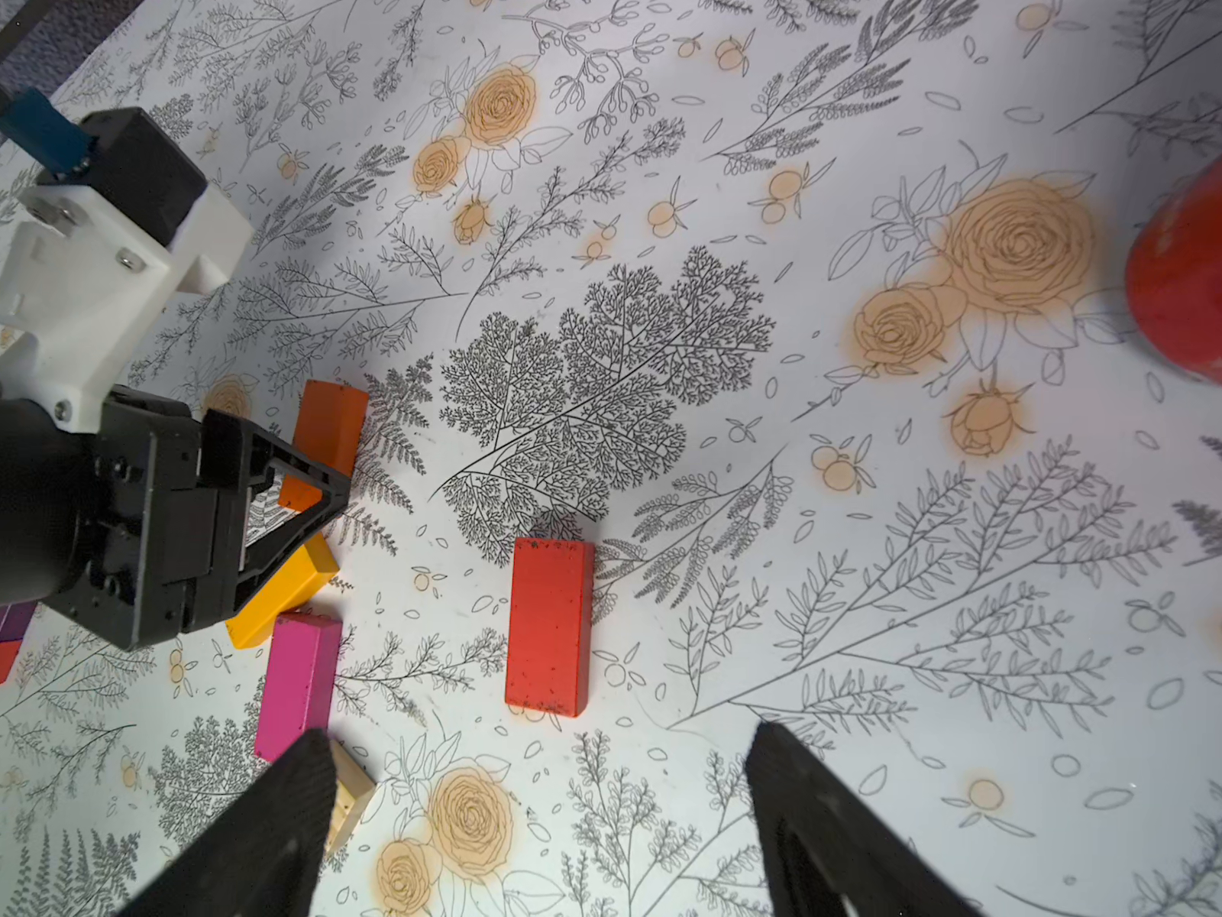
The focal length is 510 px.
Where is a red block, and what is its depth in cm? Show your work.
Position in the image: (554, 565)
Edges: (509, 624), (590, 630)
Size in pixels = sqrt((590 - 509)**2 + (630 - 624)**2) = 81 px
Real size ~ 3.2 cm
Distance = focal length * real size / size in pixels = 510 * 3.2 / 81 = 20.1 cm
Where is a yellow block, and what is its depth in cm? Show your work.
Position in the image: (309, 568)
Edges: (233, 643), (329, 549)
Size in pixels = sqrt((329 - 233)**2 + (643 - 549)**2) = 134 px
Real size ~ 6.4 cm
Distance = focal length * real size / size in pixels = 510 * 6.4 / 134 = 24.4 cm
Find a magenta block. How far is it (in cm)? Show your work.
Position in the image: (309, 635)
Edges: (266, 683), (331, 694)
Size in pixels = sqrt((331 - 266)**2 + (694 - 683)**2) = 66 px
Real size ~ 3.1 cm
Distance = focal length * real size / size in pixels = 510 * 3.1 / 66 = 24.0 cm
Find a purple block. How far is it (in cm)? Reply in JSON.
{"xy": [8, 622], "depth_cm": 32.5}
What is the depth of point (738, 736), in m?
0.182
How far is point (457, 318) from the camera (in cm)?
24.7
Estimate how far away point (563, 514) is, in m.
0.215
